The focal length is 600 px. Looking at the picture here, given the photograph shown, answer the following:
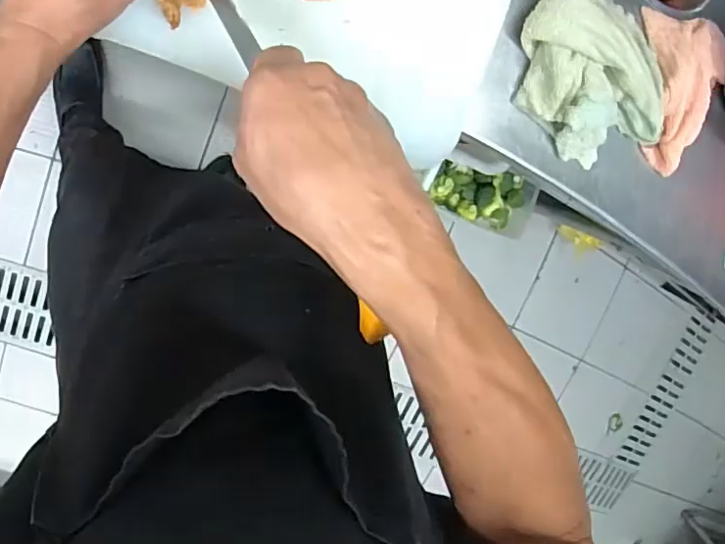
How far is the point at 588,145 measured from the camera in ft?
1.673

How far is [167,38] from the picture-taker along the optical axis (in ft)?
1.237

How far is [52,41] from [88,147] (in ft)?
2.143

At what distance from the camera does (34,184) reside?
1.144 m

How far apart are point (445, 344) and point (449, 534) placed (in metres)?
0.125

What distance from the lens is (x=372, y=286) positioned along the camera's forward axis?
11.08 inches

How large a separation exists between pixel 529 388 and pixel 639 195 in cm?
36.3

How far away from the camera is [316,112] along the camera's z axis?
28.6 centimetres

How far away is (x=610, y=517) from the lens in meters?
2.166

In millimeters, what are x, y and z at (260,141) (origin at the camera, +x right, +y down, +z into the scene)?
(-47, -64, 290)

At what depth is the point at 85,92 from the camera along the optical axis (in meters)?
1.075

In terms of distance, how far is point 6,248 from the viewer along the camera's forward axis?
3.818 ft

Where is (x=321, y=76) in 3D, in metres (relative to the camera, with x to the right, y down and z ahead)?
(-0.016, -0.099, 0.298)

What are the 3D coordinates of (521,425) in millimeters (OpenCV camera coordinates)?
(87, 75, 305)

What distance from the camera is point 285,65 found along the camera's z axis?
29.7 centimetres

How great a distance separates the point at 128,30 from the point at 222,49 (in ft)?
0.220
